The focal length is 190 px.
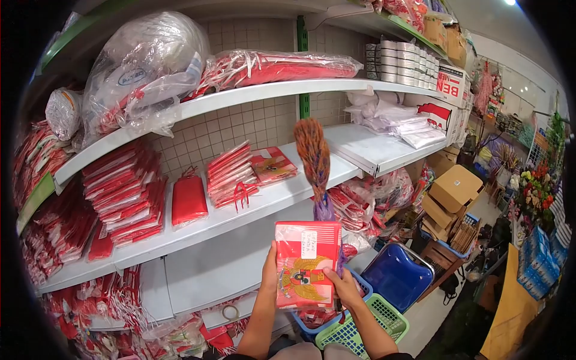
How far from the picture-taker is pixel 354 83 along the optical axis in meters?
0.457

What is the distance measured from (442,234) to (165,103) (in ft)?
4.275

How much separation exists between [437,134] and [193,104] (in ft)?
3.961

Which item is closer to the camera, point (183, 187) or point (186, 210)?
point (186, 210)

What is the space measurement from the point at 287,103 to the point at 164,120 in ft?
2.238

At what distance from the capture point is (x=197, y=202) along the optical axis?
494 millimetres

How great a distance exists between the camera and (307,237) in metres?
0.366

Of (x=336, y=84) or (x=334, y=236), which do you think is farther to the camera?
(x=336, y=84)

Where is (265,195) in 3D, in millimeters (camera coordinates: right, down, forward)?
(-87, 42, 527)

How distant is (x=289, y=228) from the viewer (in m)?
0.371

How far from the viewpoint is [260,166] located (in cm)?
62.6

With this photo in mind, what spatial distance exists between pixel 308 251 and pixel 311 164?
0.185 meters

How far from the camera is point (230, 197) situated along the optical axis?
18.48 inches

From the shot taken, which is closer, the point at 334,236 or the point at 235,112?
the point at 334,236

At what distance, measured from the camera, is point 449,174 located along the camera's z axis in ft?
2.809

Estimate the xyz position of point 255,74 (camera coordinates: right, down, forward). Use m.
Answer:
(-0.086, -0.229, 0.342)

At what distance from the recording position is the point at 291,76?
0.405m

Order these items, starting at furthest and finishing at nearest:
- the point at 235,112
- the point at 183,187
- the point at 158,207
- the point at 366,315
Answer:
the point at 235,112, the point at 183,187, the point at 158,207, the point at 366,315

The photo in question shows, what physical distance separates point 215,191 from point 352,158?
1.621 ft

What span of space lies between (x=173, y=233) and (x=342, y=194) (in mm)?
874

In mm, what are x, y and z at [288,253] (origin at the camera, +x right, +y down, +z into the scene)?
(-15, 153, 371)

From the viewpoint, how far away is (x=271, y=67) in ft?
1.162

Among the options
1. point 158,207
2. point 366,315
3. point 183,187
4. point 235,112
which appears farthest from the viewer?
point 235,112
